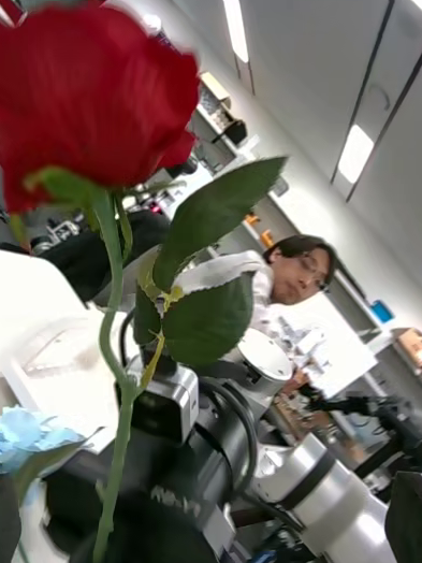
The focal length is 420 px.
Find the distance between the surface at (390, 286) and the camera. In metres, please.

About 5.610 m from the camera.

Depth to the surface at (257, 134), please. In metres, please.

Roughly 6.051 m from the viewpoint.

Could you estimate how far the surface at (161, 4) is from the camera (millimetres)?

Close to 6263 mm.

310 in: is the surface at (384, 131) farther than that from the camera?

No.

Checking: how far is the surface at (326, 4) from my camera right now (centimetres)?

351.0 cm.

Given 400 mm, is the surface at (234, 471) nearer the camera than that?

Yes.

